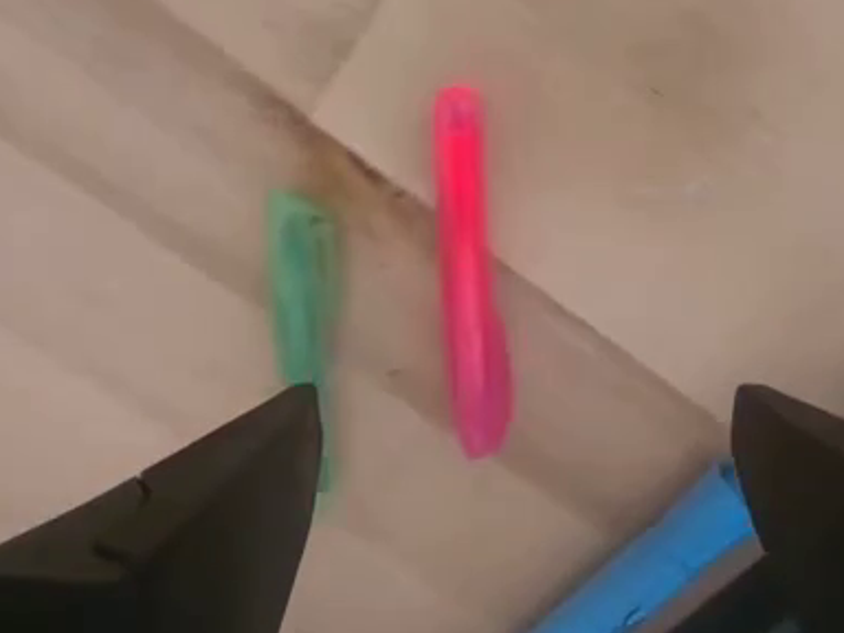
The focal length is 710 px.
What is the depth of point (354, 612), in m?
0.211
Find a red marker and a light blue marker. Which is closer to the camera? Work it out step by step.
Red marker: pixel (469, 273), depth ≈ 16.0 cm
Light blue marker: pixel (614, 576), depth ≈ 18.9 cm
Comparison: 16.0 < 18.9
Answer: red marker
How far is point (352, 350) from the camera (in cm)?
17.5
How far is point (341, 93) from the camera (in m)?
0.150
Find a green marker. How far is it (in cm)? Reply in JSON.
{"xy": [302, 324], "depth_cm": 16.9}
